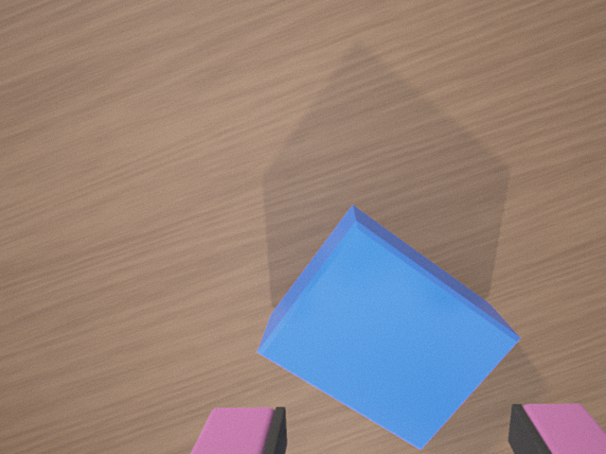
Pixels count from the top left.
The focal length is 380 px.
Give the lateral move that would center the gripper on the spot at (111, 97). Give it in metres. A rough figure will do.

0.08 m to the left

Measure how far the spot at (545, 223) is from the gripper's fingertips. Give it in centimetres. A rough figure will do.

9 cm

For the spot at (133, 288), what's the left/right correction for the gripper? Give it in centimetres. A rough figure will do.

8 cm to the left

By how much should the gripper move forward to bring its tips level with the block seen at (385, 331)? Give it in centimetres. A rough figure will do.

3 cm

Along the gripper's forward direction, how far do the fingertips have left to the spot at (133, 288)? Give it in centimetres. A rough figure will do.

5 cm

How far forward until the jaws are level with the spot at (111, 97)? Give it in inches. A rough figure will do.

2 in

